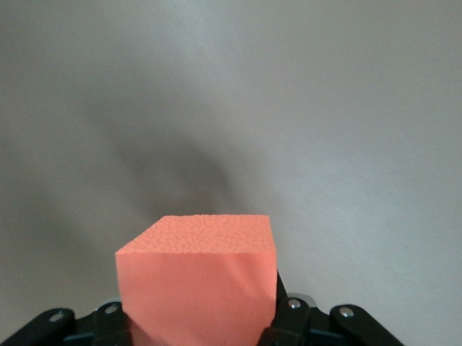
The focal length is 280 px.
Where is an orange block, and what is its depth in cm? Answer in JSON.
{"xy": [198, 275], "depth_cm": 10.0}
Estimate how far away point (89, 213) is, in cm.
28.0
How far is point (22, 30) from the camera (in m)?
0.28
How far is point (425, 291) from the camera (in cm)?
24.8
